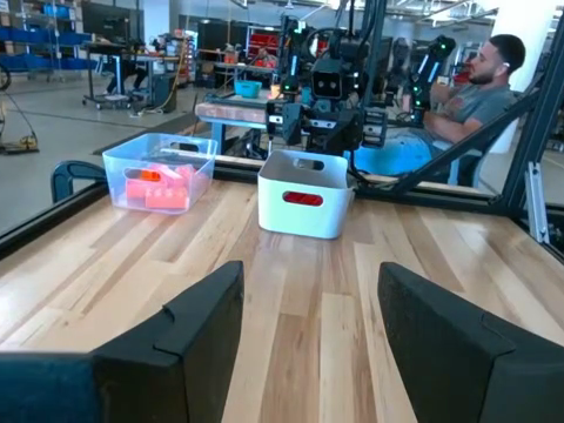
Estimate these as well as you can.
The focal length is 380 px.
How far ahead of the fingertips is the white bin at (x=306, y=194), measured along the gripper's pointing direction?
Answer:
About 419 millimeters.
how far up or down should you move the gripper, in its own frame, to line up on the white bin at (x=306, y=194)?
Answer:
101 millimeters down.
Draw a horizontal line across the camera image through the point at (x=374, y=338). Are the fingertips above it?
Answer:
Yes.
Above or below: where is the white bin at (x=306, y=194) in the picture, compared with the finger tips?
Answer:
Above.
